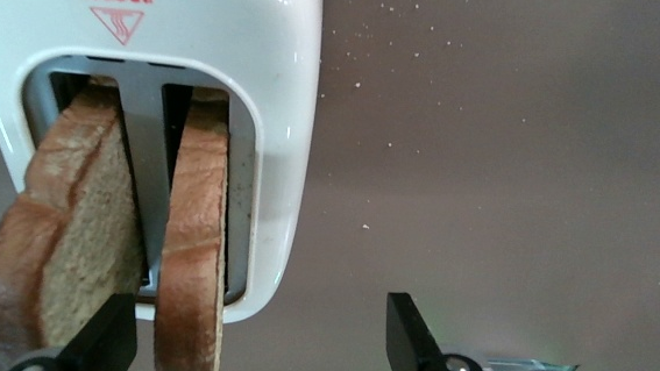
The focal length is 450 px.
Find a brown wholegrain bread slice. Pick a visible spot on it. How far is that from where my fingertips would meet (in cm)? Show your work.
Where the fingertips would meet: pixel (263, 304), depth ≈ 16.4 cm
Brown wholegrain bread slice: pixel (192, 265), depth ≈ 14.2 cm
Forward = object depth − fingertip depth = 14.2 − 16.4 = -2.2 cm
Right of the fingertips ≈ -2.1 cm
Down from the fingertips ≈ -2.1 cm
Distance = √(forward² + right² + down²) = √((-2.2)² + (-2.1)² + (-2.1)²) = 3.7 cm
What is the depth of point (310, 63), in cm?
16.2
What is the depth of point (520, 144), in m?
0.369
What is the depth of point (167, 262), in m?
0.143
